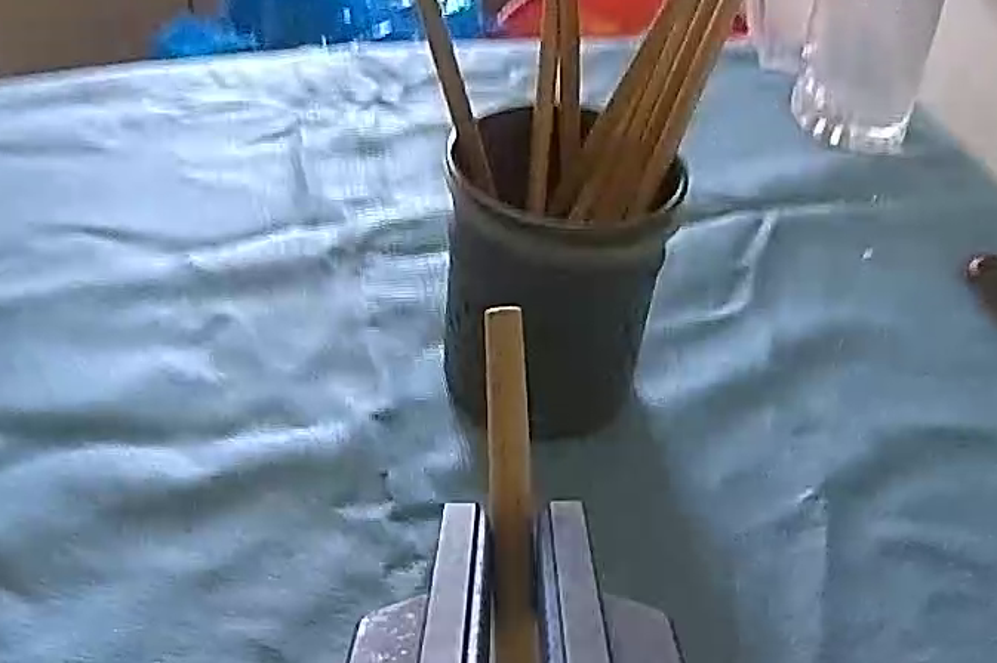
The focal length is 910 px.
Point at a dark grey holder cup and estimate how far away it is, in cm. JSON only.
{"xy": [575, 278], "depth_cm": 28.8}
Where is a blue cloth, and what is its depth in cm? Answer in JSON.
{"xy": [89, 432], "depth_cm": 31.9}
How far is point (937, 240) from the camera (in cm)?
46.4
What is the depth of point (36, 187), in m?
0.438
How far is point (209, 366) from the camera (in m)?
0.353
